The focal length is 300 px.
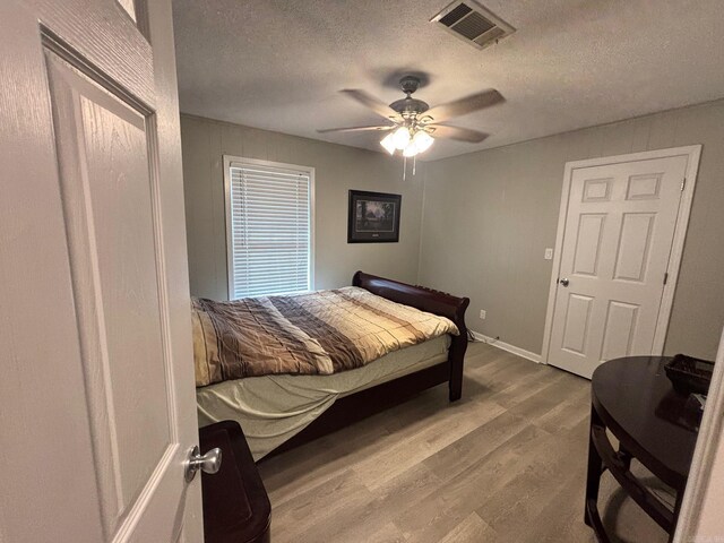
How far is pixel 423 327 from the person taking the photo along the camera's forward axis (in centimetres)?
234

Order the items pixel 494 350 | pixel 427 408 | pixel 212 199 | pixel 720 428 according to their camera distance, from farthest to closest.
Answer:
pixel 494 350 → pixel 212 199 → pixel 427 408 → pixel 720 428

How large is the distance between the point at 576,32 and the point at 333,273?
3.04m

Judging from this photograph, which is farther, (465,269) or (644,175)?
(465,269)

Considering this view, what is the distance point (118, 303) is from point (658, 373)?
2264 millimetres

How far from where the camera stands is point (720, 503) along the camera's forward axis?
428 mm

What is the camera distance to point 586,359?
117 inches

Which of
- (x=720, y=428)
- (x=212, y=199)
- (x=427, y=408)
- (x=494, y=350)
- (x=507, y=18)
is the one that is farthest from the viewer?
(x=494, y=350)

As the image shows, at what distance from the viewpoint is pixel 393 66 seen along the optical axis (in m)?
1.87

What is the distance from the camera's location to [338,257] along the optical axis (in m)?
3.91

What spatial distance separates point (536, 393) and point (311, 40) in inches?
125

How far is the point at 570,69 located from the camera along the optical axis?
6.06ft

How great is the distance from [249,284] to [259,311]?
851mm

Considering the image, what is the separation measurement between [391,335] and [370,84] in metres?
1.78

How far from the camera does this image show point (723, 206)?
2191 mm

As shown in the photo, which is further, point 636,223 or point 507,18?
point 636,223

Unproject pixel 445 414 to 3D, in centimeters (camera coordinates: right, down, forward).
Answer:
(65, 113, 238)

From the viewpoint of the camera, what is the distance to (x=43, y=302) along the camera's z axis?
0.31 metres

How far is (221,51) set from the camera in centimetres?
176

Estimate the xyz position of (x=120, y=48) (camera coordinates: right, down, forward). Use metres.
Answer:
(-0.37, -0.34, 0.47)

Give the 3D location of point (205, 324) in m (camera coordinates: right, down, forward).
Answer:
(-1.06, 0.36, 2.05)

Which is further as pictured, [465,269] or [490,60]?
[465,269]

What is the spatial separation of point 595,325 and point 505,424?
1.48 metres
